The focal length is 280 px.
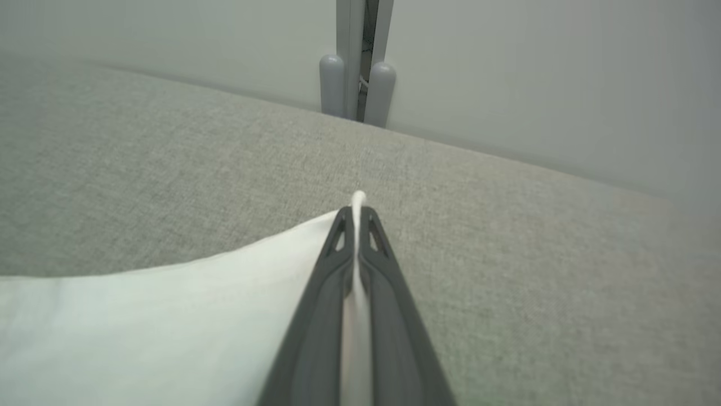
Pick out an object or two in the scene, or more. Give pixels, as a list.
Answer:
- garment [169, 316]

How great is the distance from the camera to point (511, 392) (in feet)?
0.308
